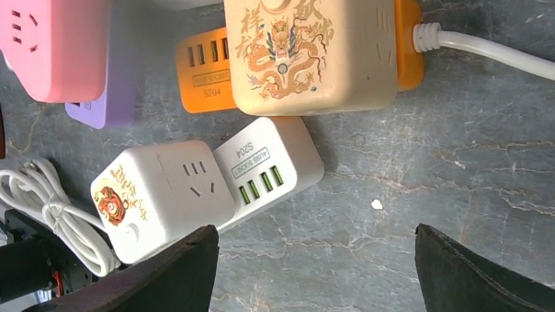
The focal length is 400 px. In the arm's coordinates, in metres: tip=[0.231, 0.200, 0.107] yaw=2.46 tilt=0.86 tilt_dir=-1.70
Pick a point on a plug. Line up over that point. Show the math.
Plug: pixel (160, 191)
Spot straight below the gripper: (406, 190)
Error right in the image ~ -0.108 m
Error up in the image ~ 0.003 m
Image right, in the arm's axes = (cos(yaw), sin(yaw)) = (cos(2.46), sin(2.46)) = (-0.777, 0.630)
Image up, in the arm's axes = (-sin(yaw), cos(yaw)) = (-0.630, -0.777)
Move = error right * image right + error up * image up = -0.108 * (-0.777, 0.630) + 0.003 * (-0.630, -0.777) = (0.082, -0.070) m
New position = tip + move = (0.231, 0.200) + (0.082, -0.070) = (0.313, 0.130) m
Distance to move = sqrt(0.082**2 + (-0.070)**2) = 0.108 m
Lined up before moving (within 0.02 m)? 0.108 >= 0.02, so no
